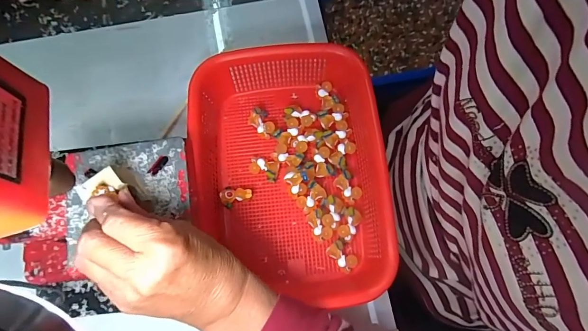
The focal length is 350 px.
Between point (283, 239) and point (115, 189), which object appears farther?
point (283, 239)

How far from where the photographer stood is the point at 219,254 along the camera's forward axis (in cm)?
25.4

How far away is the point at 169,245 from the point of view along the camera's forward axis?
21.7cm

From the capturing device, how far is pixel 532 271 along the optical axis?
216 mm

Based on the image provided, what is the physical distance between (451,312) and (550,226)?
0.260m

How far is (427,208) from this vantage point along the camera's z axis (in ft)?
1.240

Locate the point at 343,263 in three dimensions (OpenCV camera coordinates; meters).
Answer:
(0.049, 0.097, 0.350)

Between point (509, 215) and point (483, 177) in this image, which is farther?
point (483, 177)

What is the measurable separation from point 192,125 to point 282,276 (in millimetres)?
176

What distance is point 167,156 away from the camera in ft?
1.001

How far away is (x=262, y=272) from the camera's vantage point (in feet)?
1.174

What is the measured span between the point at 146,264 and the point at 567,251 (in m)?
0.243

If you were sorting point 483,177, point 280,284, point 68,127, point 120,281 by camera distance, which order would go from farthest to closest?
point 68,127
point 280,284
point 483,177
point 120,281

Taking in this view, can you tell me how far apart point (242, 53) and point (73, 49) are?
23.1cm

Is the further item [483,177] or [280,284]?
[280,284]

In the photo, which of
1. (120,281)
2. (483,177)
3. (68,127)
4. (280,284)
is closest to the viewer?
(120,281)

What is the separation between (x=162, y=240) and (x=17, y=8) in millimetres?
428

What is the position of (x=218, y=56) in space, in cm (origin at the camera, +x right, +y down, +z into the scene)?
(-7.5, -10.9, 35.4)

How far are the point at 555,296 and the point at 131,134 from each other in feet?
1.334

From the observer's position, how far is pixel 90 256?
0.715ft

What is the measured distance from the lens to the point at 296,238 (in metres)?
0.366

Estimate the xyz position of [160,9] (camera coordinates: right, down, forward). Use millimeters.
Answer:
(-164, -192, 436)

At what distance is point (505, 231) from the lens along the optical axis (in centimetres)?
23.2
